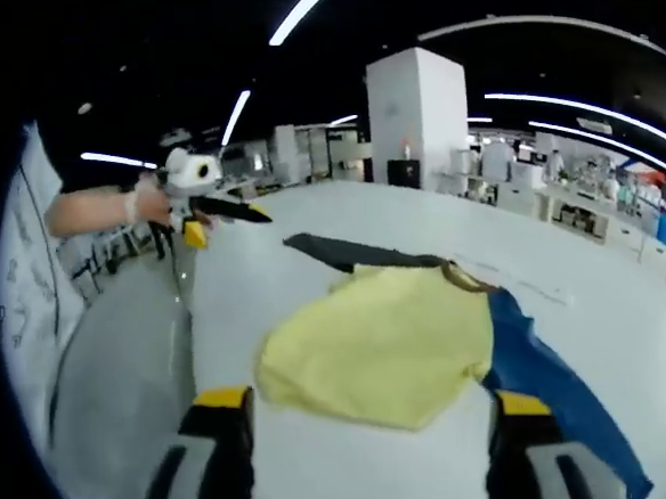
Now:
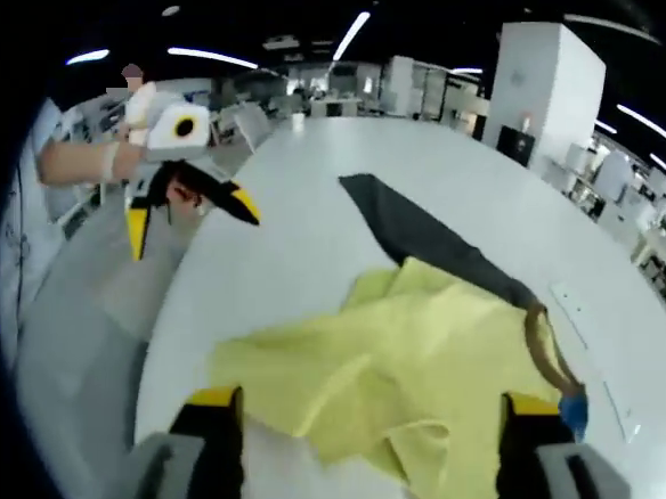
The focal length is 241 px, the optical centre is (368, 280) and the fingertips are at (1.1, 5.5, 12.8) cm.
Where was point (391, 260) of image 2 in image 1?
[344, 272]
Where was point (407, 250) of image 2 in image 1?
[351, 262]
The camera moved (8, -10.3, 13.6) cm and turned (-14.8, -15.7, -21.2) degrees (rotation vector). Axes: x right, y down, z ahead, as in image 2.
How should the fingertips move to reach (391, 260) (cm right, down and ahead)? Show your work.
Match in image 1: (344, 272)
Lens distortion: small
Without the rotation = (344, 272) rotated by (14.8, 15.7, 21.2) degrees = (427, 212)
Disparity in y = 212 - 260 = -48 px
Pixels from centre = 212 - 280 = -68 px
Depth = (focal length * move down - pixels from centre * move ahead) / disparity = (241 * (-10.3) - (-68) * 13.6) / (-48) = (-2482.3 - (-924.8)) / (-48) = -1557.5 / (-48) = 32.4 cm
Right of the camera = (x - centre x) * depth / focal length = (391 - 368) * 32.4 / 241 = 3.1 cm
Down from the camera = (y - centre y) * depth / focal length = (260 - 280) * 32.4 / 241 = -2.7 cm
From the fingertips = (right, down, depth) - fingertips = (3.1, -2.7, 32.4) - (1.1, 5.5, 12.8) = (2.0, -8.2, 19.6) cm
If I closed now, would that point be between the fingertips? no
